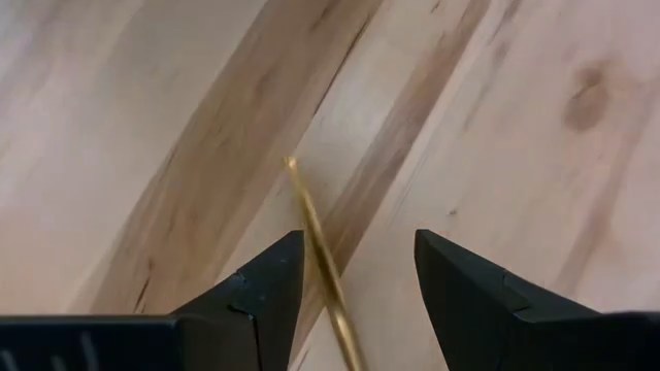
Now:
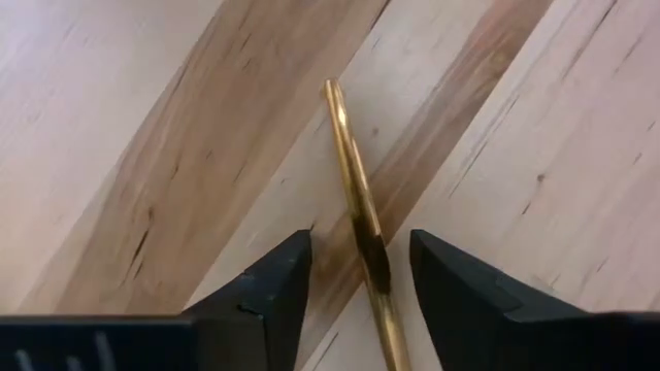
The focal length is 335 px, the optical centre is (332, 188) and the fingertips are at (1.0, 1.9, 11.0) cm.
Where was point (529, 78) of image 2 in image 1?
[435, 140]
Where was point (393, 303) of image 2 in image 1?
[351, 326]
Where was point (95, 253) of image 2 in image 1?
[105, 298]
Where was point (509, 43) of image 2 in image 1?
[418, 117]
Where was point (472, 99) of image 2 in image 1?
[395, 158]
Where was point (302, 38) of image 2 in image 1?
[264, 121]
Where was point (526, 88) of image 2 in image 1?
[433, 147]
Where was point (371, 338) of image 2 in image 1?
[335, 357]
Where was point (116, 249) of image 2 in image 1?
[123, 293]
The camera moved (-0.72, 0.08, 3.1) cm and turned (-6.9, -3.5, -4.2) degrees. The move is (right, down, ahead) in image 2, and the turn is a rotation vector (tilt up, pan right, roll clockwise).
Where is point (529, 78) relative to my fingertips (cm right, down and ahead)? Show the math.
Same point in image 1: (435, 140)
Lens distortion: small
Corrected for the turn = (435, 140) rotated by (6.9, 3.5, 4.2) degrees = (466, 105)
Shift in x = 466 − 529 = -63 px
Pixels from centre = 466 − 332 = 134 px
Depth = (focal length × move right − pixels from centre × move ahead) ÷ shift = (335 × (-0.72) − 134 × 3.1) ÷ (-63) = (-241.2 − 415.4) ÷ (-63) = -656.6 ÷ (-63) = 10.4 cm
Right of the camera = (x − centre x) × depth ÷ focal length = (529 − 332) × 10.4 ÷ 335 = 6.1 cm
Down from the camera = (y − centre y) × depth ÷ focal length = (78 − 188) × 10.4 ÷ 335 = -3.4 cm
Offset = (right, down, depth) − fingertips = (6.1, -3.4, 10.4) − (1.0, 1.9, 11.0) = (5.1, -5.3, -0.6) cm
Between the fingers? no
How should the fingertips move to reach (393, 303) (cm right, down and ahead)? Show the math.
Same point in image 1: (351, 326)
Lens distortion: small
Corrected for the turn = (351, 326) rotated by (6.9, 3.5, 4.2) degrees = (362, 283)
Shift in x = 362 − 393 = -31 px
Pixels from centre = 362 − 332 = 30 px
Depth = (focal length × move right − pixels from centre × move ahead) ÷ shift = (335 × (-0.72) − 30 × 3.1) ÷ (-31) = (-241.2 − 93) ÷ (-31) = -334.2 ÷ (-31) = 10.8 cm
Right of the camera = (x − centre x) × depth ÷ focal length = (393 − 332) × 10.8 ÷ 335 = 2.0 cm
Down from the camera = (y − centre y) × depth ÷ focal length = (303 − 188) × 10.8 ÷ 335 = 3.7 cm
Offset = (right, down, depth) − fingertips = (2.0, 3.7, 10.8) − (1.0, 1.9, 11.0) = (1.0, 1.8, -0.2) cm
Between the fingers? maybe
